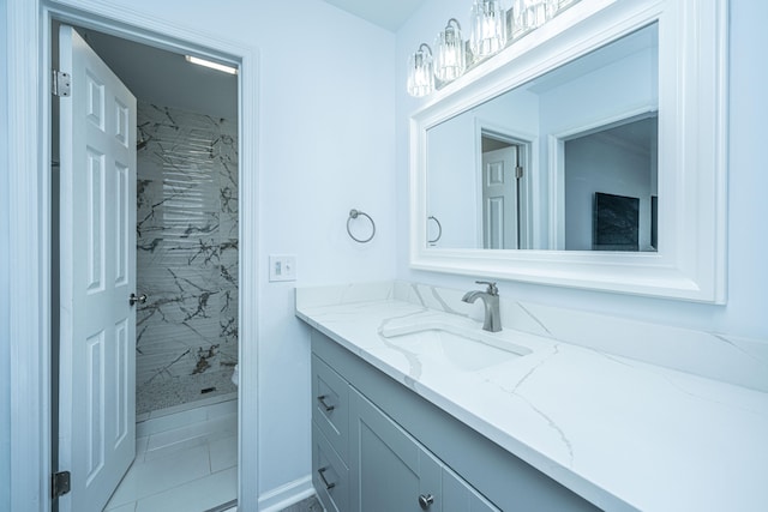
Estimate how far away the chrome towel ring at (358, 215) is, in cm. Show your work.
Opposite edges: (360, 210), (360, 243)
Real size ≈ 17.5 cm
Apparent size = 243 - 210 = 33 px
Focal length ≈ 320 px
Depth = focal length · real size / apparent size = 320 · 17.5 / 33 = 169.7 cm
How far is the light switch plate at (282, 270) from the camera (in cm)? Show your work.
Opposite edges: (268, 268), (296, 268)
Real size ≈ 12.7 cm
Apparent size = 296 - 268 = 28 px
Depth = focal length · real size / apparent size = 320 · 12.7 / 28 = 145.1 cm
